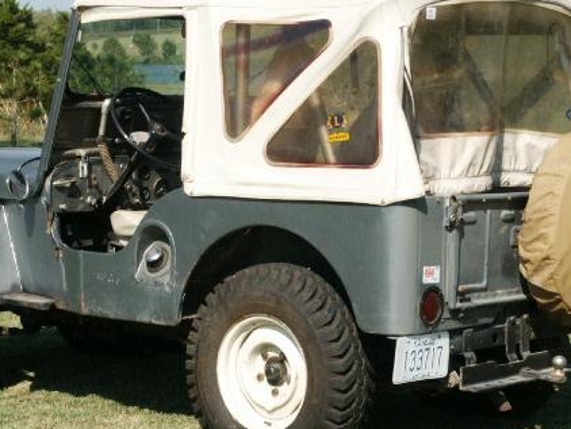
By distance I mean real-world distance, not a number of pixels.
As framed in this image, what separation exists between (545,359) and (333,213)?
135cm

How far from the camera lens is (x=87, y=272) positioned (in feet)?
22.7

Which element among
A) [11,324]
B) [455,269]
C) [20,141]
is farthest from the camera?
[20,141]

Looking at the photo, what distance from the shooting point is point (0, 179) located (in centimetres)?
732

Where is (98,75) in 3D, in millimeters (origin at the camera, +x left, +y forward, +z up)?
(978, 7286, 728)

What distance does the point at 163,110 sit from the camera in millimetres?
7281

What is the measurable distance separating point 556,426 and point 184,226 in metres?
2.23

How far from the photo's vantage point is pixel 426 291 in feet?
19.0

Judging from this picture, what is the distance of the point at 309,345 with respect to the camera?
5.92 metres

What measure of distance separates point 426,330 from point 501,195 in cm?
74

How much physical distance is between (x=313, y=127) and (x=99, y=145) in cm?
160

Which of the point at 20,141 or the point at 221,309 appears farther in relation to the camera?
the point at 20,141

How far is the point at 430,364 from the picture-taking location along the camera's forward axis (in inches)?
232

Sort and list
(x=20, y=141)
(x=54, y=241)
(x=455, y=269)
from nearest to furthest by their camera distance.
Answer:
(x=455, y=269)
(x=54, y=241)
(x=20, y=141)

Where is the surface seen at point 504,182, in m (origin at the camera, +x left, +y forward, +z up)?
(-1.02, 6.56, 0.15)

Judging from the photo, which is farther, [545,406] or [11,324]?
[11,324]

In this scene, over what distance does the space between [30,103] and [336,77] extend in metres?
22.6

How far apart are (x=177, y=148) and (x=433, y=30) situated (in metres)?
1.61

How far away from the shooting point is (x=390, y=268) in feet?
18.8

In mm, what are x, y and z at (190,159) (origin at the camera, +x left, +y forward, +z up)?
(436, 6388, 254)

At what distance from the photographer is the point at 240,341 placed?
626 centimetres

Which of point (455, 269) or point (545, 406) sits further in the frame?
point (545, 406)

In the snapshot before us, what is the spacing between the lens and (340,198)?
230 inches
